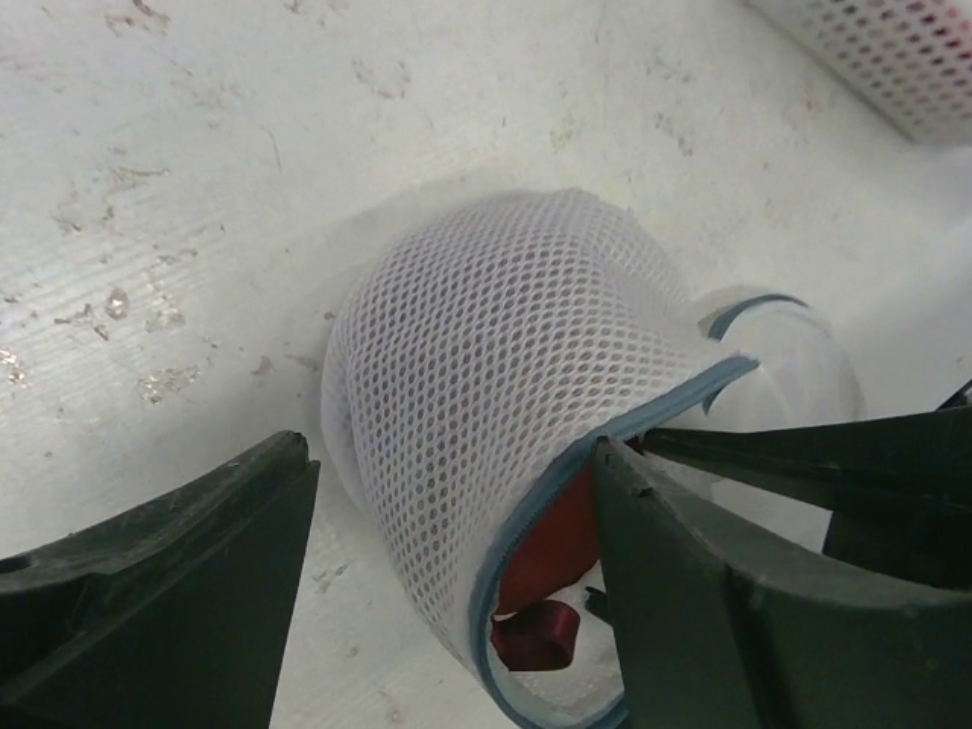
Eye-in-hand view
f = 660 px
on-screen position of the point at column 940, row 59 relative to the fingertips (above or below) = above
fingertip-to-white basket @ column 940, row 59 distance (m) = 0.346
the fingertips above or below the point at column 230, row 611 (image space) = above
